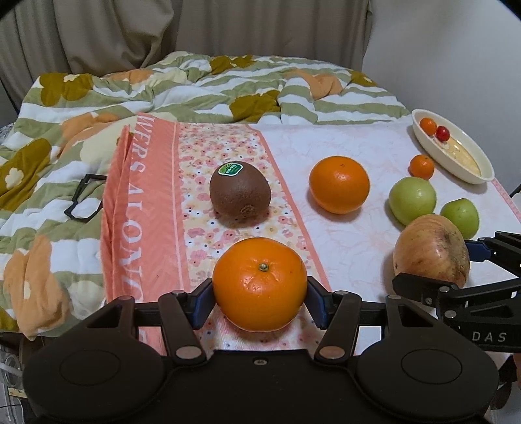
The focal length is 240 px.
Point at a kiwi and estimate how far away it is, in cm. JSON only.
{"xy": [239, 190], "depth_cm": 19.8}
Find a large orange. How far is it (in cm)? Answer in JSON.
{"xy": [259, 279], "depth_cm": 12.3}
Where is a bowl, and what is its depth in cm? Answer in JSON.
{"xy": [433, 146], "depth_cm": 29.6}
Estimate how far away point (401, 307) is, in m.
0.087
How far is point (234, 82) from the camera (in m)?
0.787
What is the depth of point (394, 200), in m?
0.222
